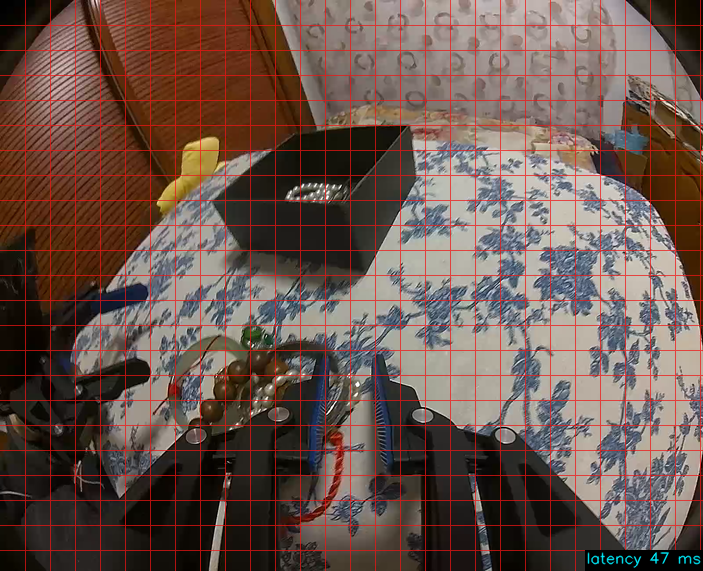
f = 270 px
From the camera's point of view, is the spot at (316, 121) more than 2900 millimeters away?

No

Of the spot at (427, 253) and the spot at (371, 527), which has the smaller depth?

The spot at (371, 527)

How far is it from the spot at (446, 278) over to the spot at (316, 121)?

2356 millimeters

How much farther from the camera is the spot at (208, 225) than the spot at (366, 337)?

141 millimeters

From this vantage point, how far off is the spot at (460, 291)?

154 millimeters

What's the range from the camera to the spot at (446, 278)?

163 millimeters

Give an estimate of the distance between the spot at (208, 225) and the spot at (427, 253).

261 millimeters

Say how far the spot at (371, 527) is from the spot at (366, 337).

103 millimeters

